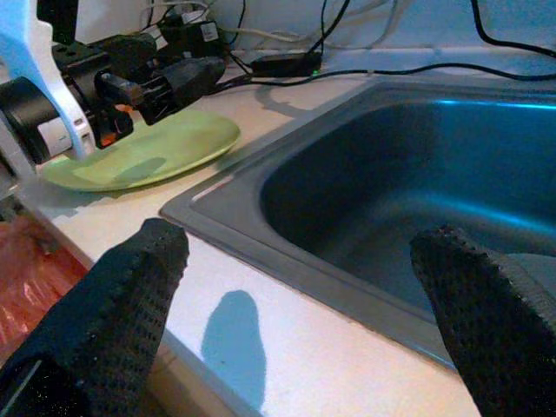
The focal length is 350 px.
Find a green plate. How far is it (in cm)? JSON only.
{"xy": [189, 138], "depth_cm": 46.2}
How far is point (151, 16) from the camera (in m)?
0.857
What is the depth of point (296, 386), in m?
0.165
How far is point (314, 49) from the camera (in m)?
0.600
